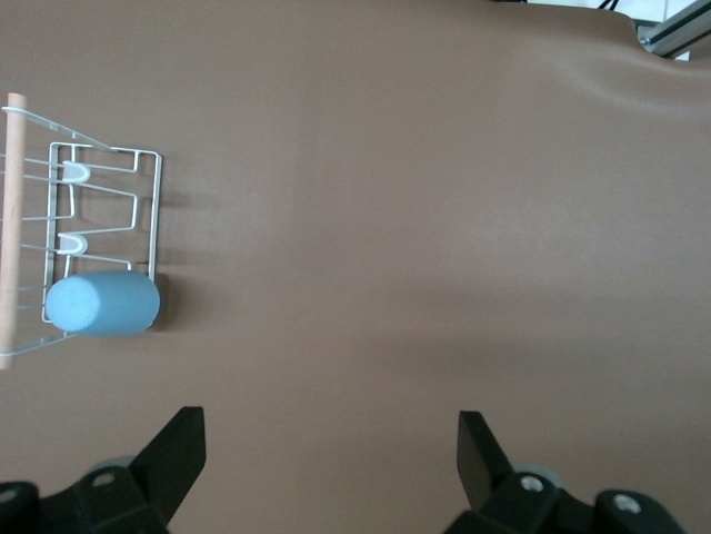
I want to know how far pixel [597, 437] is from the camera. No need to be exact.
Answer:
62 cm.
Give a pixel on the wooden dowel, and its distance along the optical axis in cm. Don't guess: give unknown if it isn't shown.
Answer:
[14, 224], 39 cm
What's the depth of the cup in this frame? No need to be exact. Don't guess: give unknown if it isn't shown.
Answer:
41 cm.
What's the distance from my viewpoint to pixel [86, 293]? No need to be exact.
Answer:
41 cm.
